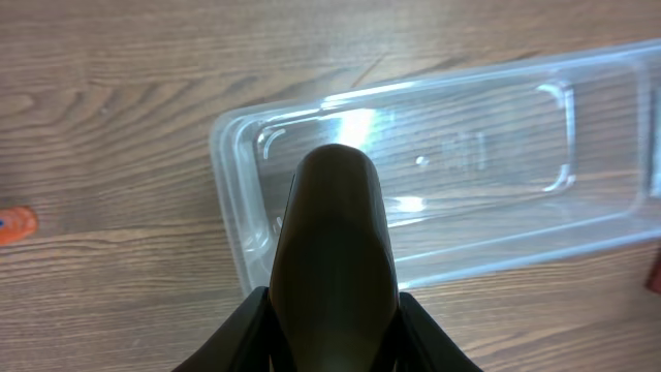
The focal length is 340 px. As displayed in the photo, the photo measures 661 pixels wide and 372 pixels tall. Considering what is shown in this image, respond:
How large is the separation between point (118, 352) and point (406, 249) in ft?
0.972

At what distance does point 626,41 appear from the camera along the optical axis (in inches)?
12.16

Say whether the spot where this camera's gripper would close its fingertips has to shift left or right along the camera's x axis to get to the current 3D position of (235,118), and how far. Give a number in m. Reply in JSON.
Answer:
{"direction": "left", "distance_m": 0.082}

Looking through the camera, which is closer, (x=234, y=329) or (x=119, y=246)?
(x=234, y=329)

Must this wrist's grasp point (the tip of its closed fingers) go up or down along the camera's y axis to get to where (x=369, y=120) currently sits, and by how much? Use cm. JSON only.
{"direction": "up", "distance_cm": 9.4}

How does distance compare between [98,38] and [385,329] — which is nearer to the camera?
[385,329]

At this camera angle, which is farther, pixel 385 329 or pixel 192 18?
pixel 192 18

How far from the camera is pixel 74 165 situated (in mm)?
288

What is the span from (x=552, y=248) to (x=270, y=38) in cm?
34.0

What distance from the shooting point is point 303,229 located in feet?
0.298

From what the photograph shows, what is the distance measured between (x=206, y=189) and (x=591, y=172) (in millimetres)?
371

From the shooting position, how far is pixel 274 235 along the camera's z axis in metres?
0.313

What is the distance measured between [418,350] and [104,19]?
0.334 metres

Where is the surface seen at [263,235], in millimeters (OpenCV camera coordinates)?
(-63, 44, 312)

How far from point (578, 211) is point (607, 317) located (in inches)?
5.11

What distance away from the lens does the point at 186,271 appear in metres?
0.312

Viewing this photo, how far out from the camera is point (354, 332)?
7.5 centimetres

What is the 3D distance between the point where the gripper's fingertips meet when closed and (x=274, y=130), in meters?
0.224

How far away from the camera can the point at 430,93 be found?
30.2cm

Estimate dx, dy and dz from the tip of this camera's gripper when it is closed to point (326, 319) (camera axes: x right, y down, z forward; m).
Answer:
(0.000, -0.004, -0.019)

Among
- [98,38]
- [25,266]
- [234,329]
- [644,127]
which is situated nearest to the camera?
[234,329]

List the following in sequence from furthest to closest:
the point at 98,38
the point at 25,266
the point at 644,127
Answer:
the point at 644,127, the point at 25,266, the point at 98,38

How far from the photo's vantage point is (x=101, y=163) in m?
0.290

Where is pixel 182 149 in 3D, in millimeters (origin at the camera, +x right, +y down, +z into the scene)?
(-131, -33, 293)

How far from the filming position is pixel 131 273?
0.308 metres

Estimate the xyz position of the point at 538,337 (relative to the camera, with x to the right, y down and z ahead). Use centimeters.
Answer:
(22.3, 16.1, 35.7)

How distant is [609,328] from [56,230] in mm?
565
